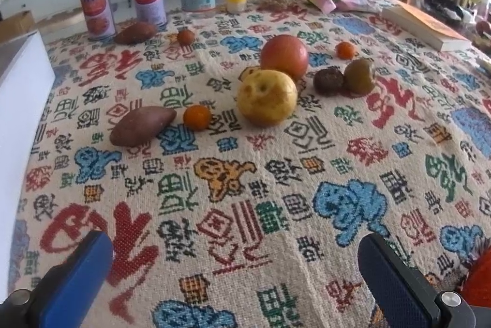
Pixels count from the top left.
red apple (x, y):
(x=285, y=54)
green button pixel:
no green button visible
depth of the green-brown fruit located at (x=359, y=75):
0.361 m
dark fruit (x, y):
(x=327, y=81)
